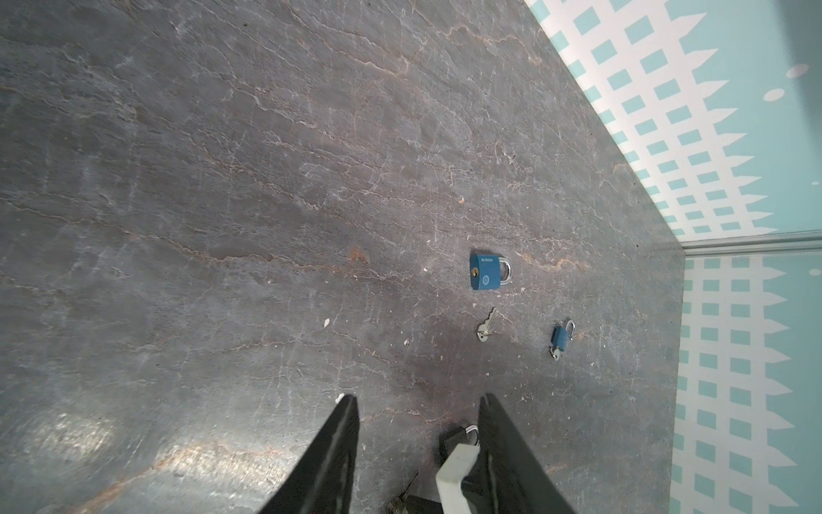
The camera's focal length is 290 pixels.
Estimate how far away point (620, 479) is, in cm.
47.6
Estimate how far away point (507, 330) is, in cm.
35.5
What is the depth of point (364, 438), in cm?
24.5
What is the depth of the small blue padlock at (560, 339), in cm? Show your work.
Real size ≈ 5.8 cm
Edges: (555, 358), (567, 319)
Apparent size = √((567 − 555)² + (358 − 319)²) = 41 px
Distance = focal length × real size ÷ apparent size = 290 × 5.8 ÷ 41 = 41.0 cm
